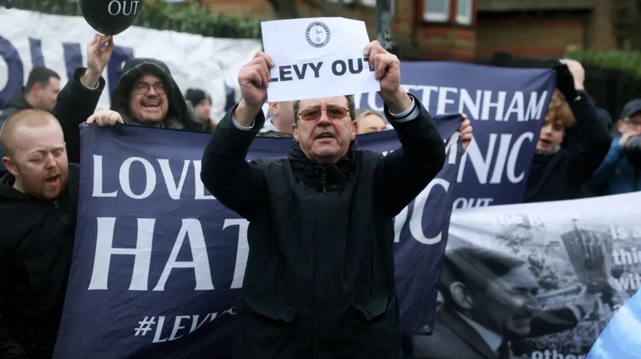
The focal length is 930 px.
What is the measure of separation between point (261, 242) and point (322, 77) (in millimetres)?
611

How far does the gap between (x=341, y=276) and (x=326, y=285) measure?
6 cm

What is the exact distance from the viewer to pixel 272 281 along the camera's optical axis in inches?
124

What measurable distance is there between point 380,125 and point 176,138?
1.22 metres

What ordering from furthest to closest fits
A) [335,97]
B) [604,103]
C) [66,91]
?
1. [604,103]
2. [66,91]
3. [335,97]

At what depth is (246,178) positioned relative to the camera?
3.20 meters

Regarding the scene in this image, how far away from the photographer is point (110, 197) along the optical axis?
375 centimetres

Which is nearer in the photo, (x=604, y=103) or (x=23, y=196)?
(x=23, y=196)

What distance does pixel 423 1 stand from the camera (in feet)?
84.8

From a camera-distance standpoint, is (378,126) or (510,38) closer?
(378,126)

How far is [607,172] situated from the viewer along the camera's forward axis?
18.5 feet

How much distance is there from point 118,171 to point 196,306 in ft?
2.09

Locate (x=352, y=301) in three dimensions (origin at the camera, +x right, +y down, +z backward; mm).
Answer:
(106, 408, -3125)

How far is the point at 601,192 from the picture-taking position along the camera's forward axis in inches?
229

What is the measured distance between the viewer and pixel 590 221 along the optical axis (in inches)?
180

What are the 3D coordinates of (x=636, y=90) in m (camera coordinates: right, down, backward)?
(5.29, -1.48, -15.55)

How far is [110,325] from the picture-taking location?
145 inches

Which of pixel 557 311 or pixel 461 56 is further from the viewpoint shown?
pixel 461 56

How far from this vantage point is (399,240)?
13.7 ft

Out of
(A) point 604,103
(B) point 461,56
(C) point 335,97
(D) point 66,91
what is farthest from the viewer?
(B) point 461,56

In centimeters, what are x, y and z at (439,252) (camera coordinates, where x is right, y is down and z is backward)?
(53, 33, -417)

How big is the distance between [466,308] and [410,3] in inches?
856

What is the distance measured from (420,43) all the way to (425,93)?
68.1ft
